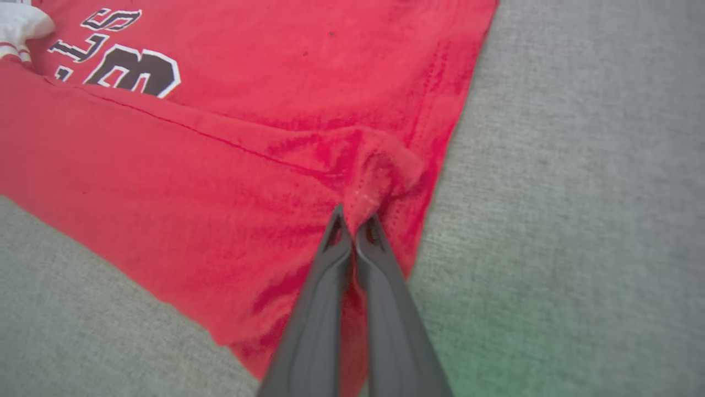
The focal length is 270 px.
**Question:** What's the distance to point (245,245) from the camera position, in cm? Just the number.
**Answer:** 10.8

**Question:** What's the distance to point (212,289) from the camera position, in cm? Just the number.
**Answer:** 10.4

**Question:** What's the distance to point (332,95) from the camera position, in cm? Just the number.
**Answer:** 12.4

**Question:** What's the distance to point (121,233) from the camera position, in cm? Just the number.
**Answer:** 12.0

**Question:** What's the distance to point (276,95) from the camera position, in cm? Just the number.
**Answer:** 13.0

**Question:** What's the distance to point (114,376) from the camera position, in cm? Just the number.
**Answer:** 10.2

